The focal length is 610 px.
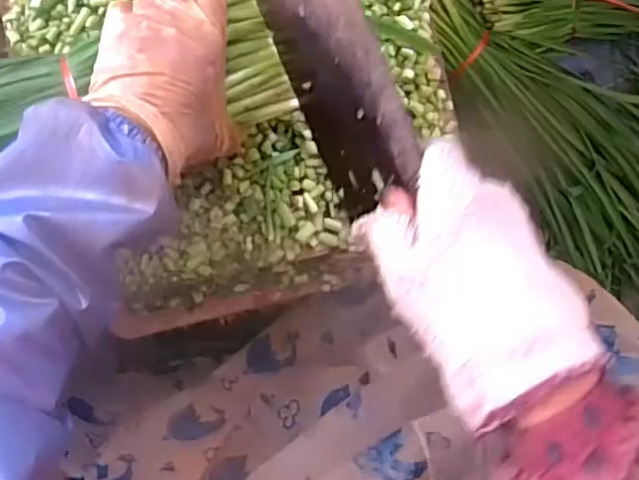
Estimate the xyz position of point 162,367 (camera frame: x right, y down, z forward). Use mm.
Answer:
(-178, 143, 669)

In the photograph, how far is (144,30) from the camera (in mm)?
322

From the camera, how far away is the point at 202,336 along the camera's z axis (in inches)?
28.34

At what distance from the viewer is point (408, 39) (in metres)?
0.421

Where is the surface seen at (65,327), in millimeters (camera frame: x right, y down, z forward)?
(-113, 37, 253)

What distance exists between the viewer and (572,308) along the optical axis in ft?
0.864

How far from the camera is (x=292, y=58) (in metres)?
0.378

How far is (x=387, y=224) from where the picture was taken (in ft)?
0.967

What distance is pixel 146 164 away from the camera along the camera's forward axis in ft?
0.903

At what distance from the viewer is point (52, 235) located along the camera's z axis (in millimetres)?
246

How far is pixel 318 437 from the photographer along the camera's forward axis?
0.391 meters
